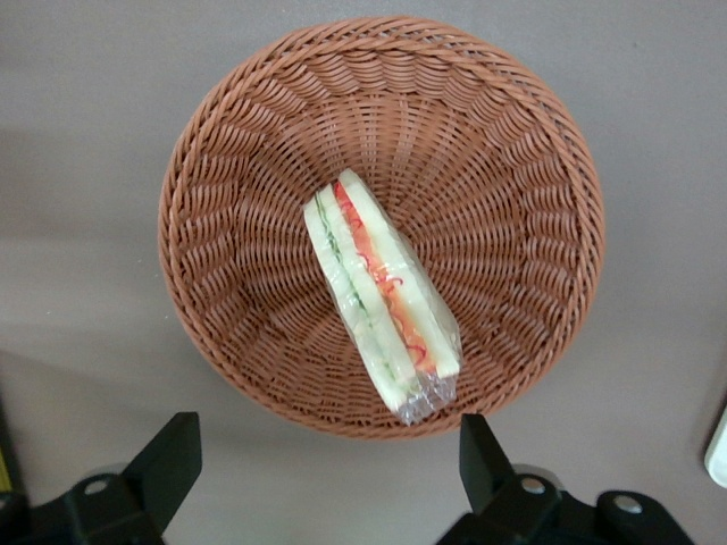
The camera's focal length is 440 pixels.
please estimate depth for the sandwich at <381, 300>
10.2 in, roughly.
i need the depth for the basket at <228, 170>
Maybe 11.8 in.
i need the depth for pixel <152, 63>
It's about 11.8 in away.
What distance separates the basket at <228, 170> from the sandwich at <381, 300>?
Approximately 5.5 in.
How far does the camera sit from pixel <63, 165>?
It's roughly 13.0 in from the lens.
Which object has the greater depth, pixel <167, 466> or pixel <676, 240>?
Pixel <676, 240> is deeper.
If you stretched a string from pixel <167, 466> straight to pixel <152, 63>, how long would it be?
Approximately 11.1 in.
